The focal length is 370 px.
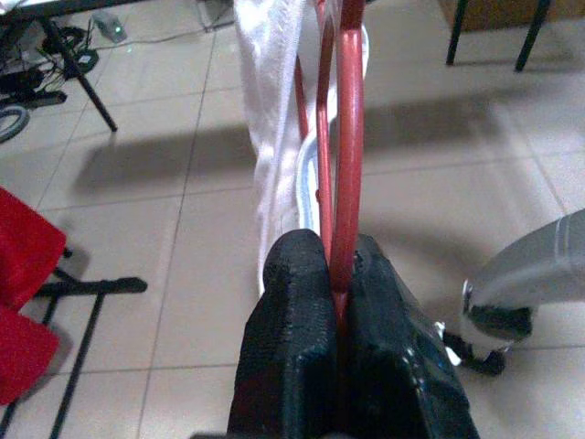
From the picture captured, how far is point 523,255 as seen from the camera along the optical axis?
466 millimetres

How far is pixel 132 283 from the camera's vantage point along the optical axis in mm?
990

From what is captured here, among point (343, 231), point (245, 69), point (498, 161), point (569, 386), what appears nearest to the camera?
point (343, 231)

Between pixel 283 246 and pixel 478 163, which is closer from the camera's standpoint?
pixel 283 246

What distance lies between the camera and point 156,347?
3.000ft

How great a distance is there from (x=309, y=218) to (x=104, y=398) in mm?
947

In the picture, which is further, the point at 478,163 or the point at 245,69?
the point at 478,163

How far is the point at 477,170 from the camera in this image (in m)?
1.10

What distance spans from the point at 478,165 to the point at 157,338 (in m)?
1.03

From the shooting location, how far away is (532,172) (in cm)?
107.1

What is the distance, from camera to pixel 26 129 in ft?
4.70

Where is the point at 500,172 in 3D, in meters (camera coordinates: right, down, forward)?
(0.609, -0.153, 1.087)

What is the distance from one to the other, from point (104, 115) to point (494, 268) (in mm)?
1329

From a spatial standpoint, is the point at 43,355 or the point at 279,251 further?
the point at 43,355

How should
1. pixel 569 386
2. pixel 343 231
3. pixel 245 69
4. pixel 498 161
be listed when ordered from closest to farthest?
pixel 343 231
pixel 245 69
pixel 569 386
pixel 498 161

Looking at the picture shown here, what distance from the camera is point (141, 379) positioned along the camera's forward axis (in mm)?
875

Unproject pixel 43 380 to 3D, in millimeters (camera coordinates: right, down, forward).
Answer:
(-625, 387, 903)

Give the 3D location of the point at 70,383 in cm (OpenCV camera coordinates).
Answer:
(-54.8, 38.8, 88.7)

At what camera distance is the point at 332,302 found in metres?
0.07

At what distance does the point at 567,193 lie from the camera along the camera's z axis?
1.02 meters

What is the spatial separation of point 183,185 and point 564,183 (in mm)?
1139

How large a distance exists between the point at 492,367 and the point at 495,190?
0.51m

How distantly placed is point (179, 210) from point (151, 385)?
19.65 inches
